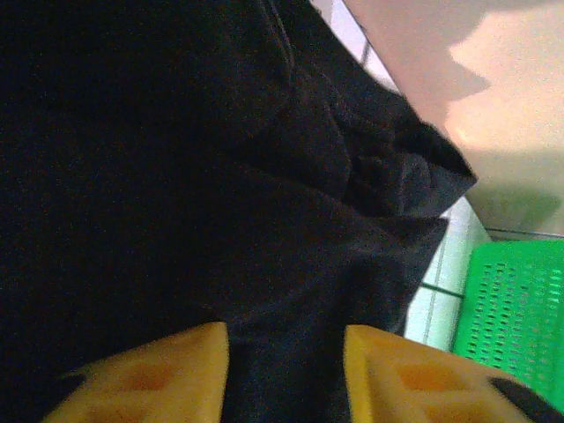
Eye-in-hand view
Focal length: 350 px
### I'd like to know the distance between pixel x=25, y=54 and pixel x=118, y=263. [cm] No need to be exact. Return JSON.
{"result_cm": 4}

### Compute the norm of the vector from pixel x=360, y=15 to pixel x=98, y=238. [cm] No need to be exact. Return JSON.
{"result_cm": 14}

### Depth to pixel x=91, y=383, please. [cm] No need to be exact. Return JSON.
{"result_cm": 6}

